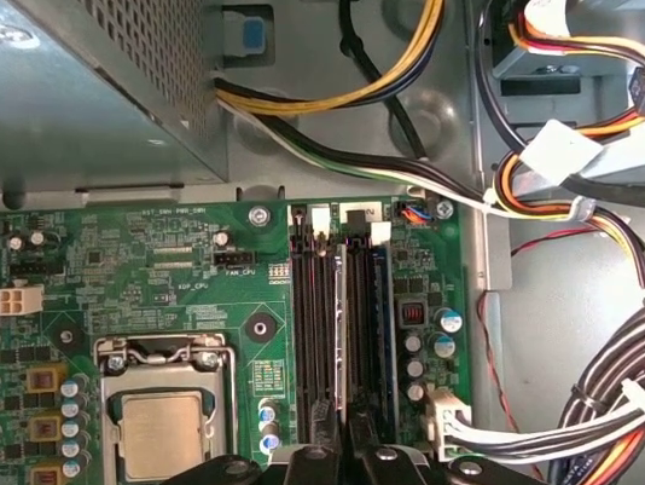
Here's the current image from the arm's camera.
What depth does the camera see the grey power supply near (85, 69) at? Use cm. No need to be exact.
about 7 cm
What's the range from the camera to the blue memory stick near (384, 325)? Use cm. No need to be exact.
about 17 cm
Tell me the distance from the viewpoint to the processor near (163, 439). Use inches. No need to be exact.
about 7 in
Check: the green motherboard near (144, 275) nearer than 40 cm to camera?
yes
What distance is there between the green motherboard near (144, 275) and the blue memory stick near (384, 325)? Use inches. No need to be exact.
about 4 in
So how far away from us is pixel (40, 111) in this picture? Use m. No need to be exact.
about 0.09 m
